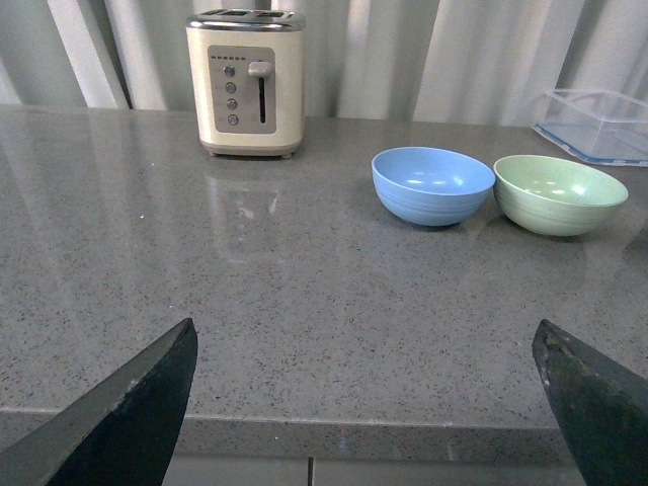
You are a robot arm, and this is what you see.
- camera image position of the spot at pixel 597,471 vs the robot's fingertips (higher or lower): lower
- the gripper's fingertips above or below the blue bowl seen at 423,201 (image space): below
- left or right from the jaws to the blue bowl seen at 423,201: right
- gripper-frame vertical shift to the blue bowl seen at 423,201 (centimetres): 8.8 down
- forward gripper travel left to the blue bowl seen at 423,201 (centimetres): 28.6
